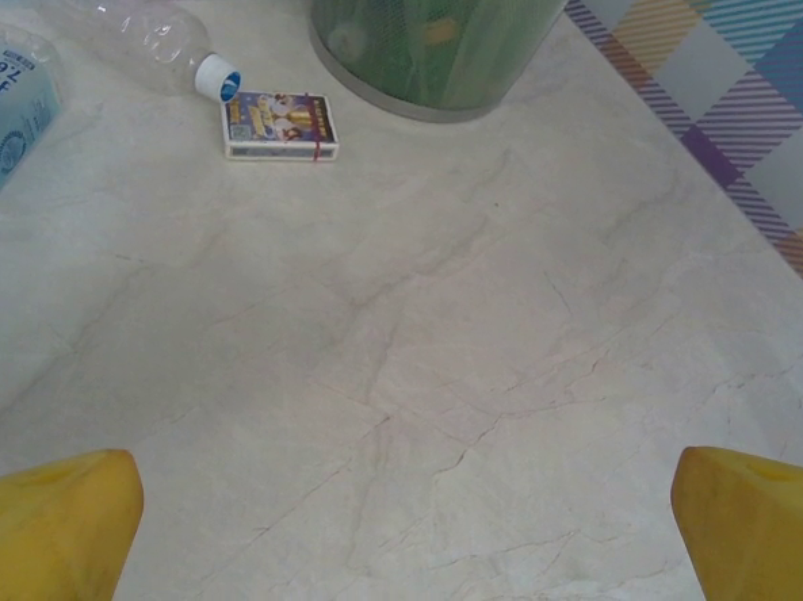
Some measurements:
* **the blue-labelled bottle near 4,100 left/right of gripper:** left
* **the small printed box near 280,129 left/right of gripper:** left
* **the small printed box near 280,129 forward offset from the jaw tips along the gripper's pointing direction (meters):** 0.357
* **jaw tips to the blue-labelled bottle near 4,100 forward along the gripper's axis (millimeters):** 262
